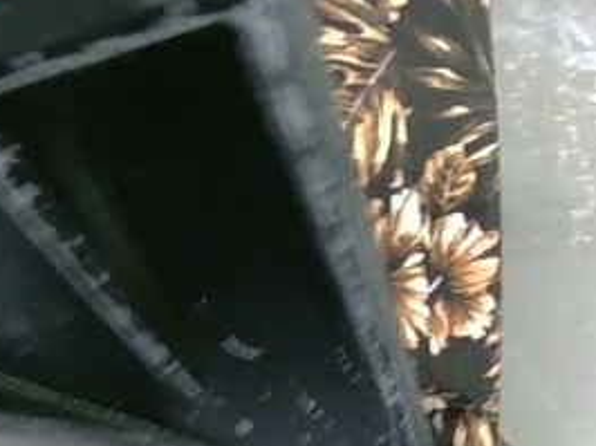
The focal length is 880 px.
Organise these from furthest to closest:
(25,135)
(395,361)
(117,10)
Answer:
(395,361) → (25,135) → (117,10)

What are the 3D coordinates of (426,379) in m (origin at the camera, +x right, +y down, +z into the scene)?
(0.017, 0.021, 0.116)

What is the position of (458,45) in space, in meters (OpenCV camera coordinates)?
(0.021, -0.023, 0.117)

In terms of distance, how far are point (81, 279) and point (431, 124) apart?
0.053 m

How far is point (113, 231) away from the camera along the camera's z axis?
0.278ft

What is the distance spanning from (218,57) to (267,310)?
0.030m

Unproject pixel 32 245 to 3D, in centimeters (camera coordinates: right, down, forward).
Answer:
(-2.5, 0.2, 8.4)

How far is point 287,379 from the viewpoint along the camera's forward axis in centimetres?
9.9

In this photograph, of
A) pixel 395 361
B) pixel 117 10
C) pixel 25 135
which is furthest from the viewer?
pixel 395 361

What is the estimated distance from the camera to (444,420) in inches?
4.58

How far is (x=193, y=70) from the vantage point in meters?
0.074

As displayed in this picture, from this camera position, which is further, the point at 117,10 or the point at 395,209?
the point at 395,209

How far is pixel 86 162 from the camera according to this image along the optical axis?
79mm

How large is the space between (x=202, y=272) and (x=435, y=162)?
4.1cm

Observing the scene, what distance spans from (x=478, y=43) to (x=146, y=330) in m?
0.059

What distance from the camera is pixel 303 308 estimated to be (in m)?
0.093

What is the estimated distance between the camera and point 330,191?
82mm

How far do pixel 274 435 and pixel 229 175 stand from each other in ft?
0.118

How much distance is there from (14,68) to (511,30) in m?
0.092

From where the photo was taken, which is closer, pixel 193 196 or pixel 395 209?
pixel 193 196

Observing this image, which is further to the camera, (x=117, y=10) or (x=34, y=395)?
(x=34, y=395)

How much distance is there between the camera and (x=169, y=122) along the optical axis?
0.255 ft

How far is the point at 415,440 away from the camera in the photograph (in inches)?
4.21
